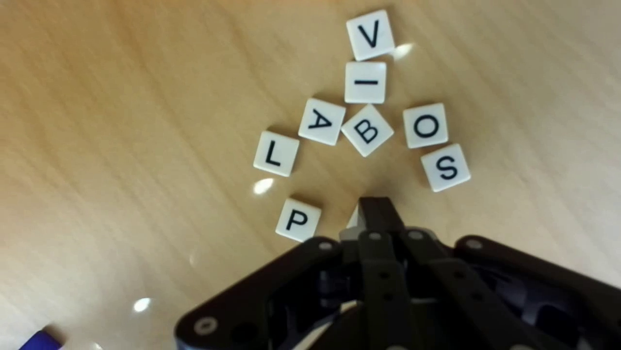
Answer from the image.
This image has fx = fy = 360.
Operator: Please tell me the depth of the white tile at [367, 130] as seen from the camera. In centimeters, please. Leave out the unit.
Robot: 16.8
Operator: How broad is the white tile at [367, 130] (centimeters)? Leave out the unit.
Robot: 1.9
